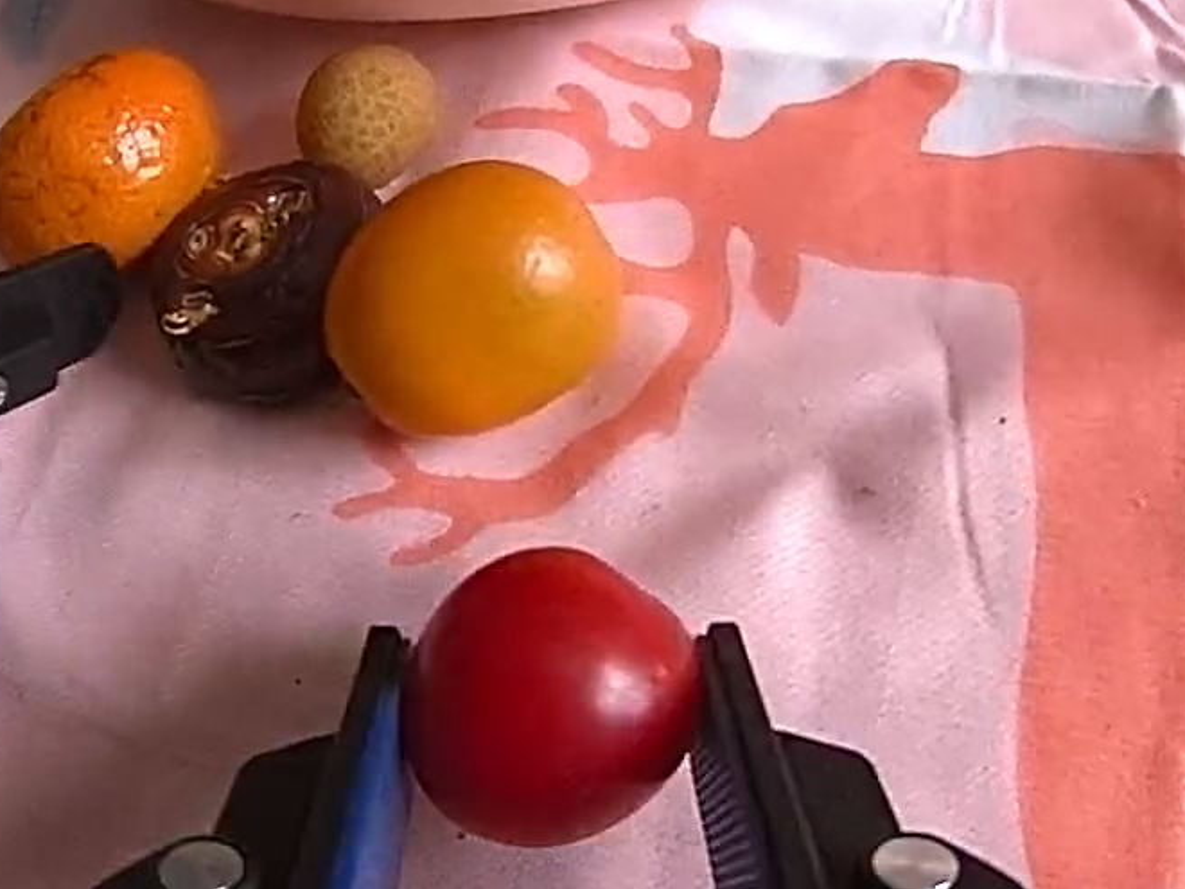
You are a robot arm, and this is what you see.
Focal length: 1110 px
Q: Which of the tangerine @ (103, 151) or the red tomato @ (552, 679) would a right-to-left scan of the image pass over second?
(1) the red tomato
(2) the tangerine
A: 2
Q: Would the centre of the photo get closer to the tangerine @ (103, 151) if the tangerine @ (103, 151) were nudged slightly rightward?
(1) no
(2) yes
A: 2
